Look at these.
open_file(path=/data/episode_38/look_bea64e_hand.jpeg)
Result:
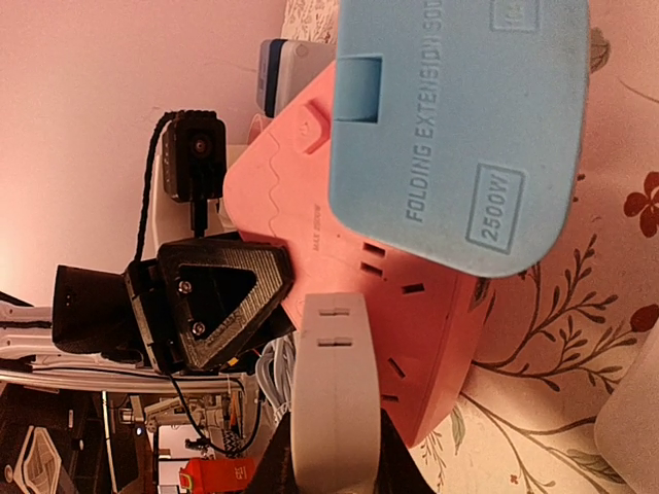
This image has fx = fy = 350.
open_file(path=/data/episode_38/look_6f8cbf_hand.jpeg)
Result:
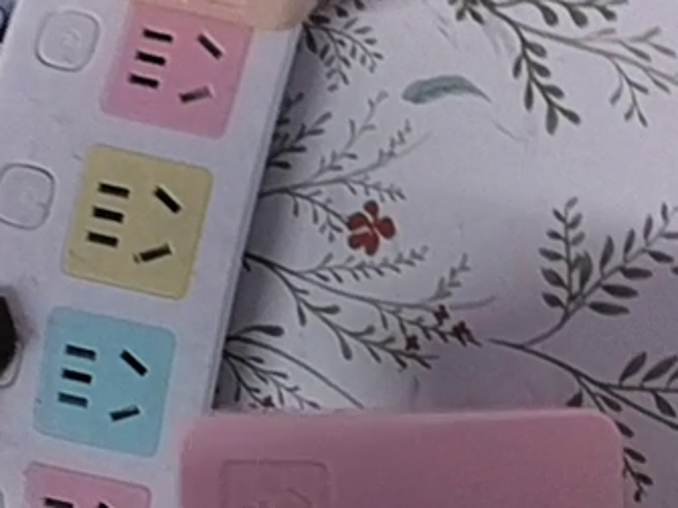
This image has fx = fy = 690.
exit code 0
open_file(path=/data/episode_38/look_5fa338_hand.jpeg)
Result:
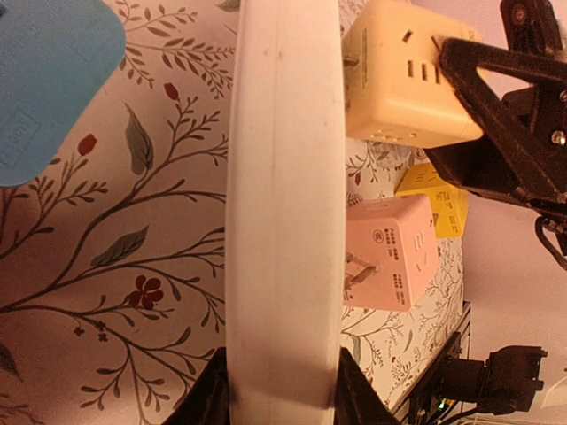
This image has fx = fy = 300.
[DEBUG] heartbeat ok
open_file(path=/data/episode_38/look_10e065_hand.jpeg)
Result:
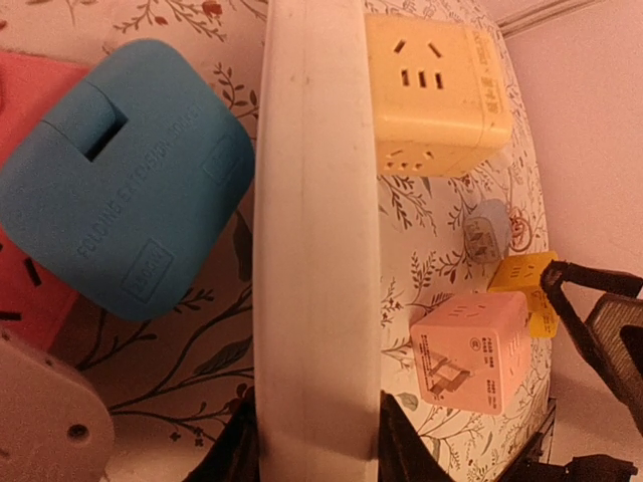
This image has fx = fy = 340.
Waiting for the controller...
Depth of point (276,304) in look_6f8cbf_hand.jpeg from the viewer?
18.9 centimeters.
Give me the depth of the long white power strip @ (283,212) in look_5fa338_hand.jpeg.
7.3 centimeters.
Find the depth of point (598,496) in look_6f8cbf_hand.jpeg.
8.1 centimeters.
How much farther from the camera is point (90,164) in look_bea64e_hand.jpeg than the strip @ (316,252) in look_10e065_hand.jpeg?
44.2 centimeters.
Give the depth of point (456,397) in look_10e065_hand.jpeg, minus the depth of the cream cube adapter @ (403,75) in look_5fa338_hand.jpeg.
7.9 centimeters.
